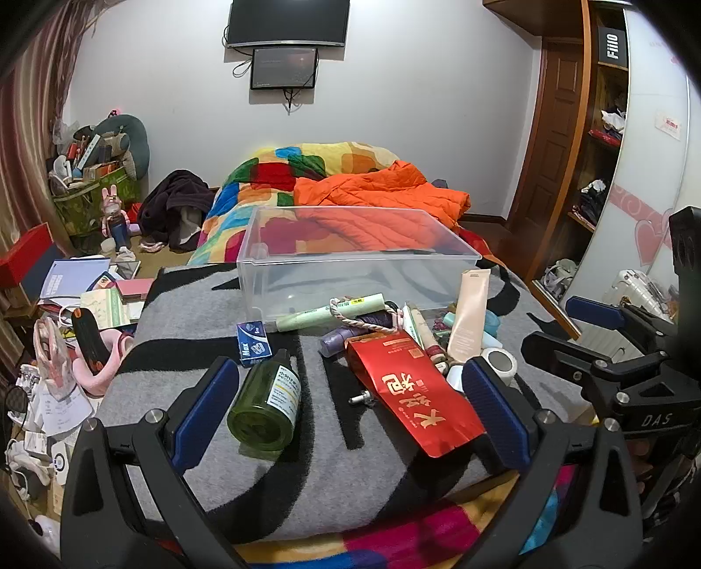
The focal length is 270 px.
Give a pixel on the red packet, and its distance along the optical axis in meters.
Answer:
(414, 389), 0.182 meters

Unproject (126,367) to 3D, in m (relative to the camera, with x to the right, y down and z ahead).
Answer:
(-0.210, 0.079, 0.177)

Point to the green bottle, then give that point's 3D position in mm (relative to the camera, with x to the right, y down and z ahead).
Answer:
(267, 404), at (-47, 70, 137)

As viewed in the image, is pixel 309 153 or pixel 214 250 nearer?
pixel 214 250

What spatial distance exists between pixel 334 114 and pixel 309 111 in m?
0.171

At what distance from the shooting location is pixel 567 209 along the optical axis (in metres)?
1.119

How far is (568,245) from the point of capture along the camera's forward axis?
4.246 ft

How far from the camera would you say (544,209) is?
1793 millimetres

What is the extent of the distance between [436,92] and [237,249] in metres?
1.874

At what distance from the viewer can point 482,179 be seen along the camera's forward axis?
2.077 metres

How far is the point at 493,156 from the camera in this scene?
194.0 centimetres

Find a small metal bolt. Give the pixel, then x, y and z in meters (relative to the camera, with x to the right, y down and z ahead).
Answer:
(362,398), at (0.009, 0.090, 0.193)

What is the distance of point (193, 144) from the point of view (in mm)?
1389

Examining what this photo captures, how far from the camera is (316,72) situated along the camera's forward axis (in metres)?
1.320

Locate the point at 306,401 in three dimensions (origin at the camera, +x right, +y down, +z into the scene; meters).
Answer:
(-0.035, 0.093, 0.193)

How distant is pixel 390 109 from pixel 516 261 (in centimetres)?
148.6

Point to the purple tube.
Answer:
(334, 342)

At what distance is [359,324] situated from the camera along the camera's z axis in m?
0.238

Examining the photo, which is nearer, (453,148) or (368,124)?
(368,124)

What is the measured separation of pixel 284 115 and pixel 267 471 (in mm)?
1826

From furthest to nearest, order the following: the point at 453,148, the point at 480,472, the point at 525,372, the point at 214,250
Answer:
the point at 453,148 → the point at 214,250 → the point at 525,372 → the point at 480,472
